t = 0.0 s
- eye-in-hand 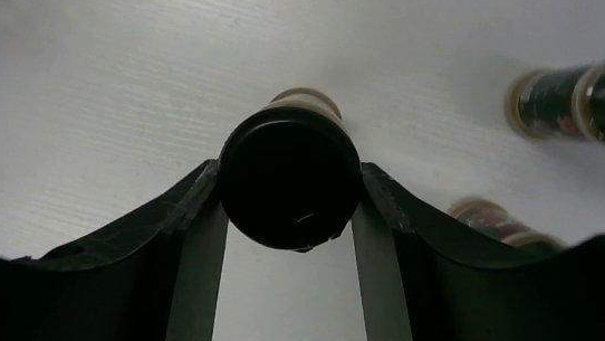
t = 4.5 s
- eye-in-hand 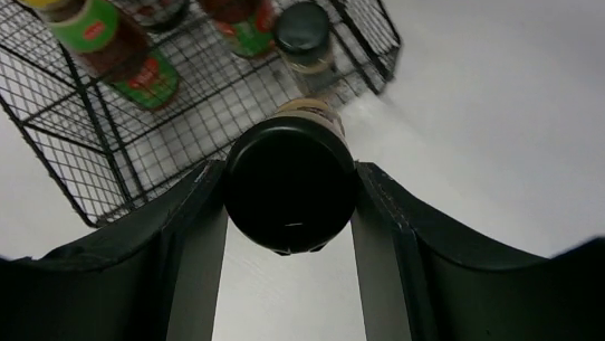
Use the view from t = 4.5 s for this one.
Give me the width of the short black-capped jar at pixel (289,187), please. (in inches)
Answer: 1.6 inches.
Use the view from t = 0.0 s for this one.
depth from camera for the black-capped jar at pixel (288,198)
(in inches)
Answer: 4.8 inches.
